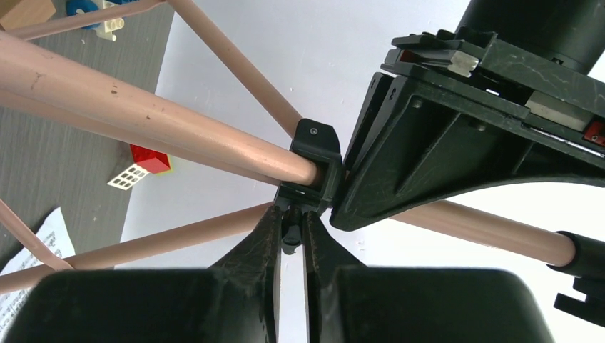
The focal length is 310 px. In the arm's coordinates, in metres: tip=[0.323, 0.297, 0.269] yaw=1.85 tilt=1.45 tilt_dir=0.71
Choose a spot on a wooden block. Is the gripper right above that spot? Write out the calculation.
Wooden block: at (19, 18)
Spot straight below the gripper: (292, 212)
Error right in the image ≈ 0.029 m (measured in the arm's xy plane; from this camera angle, the point appears left of the landing spot)
Error up in the image ≈ -0.129 m (measured in the arm's xy plane; from this camera angle, the point appears above the landing spot)
Image right, in the arm's axes = (cos(yaw), sin(yaw)) = (cos(1.85), sin(1.85)) = (-0.276, 0.961)
Image up, in the arm's axes = (-sin(yaw), cos(yaw)) = (-0.961, -0.276)
Move = error right × image right + error up × image up = 0.029 × (-0.276, 0.961) + (-0.129) × (-0.961, -0.276) = (0.116, 0.063) m
Target = tip + move = (0.323, 0.297) + (0.116, 0.063) = (0.439, 0.360) m
Distance to move = √(0.116² + 0.063²) = 0.132 m
Lined up (within 0.02 m)? 0.132 ≥ 0.02, so no
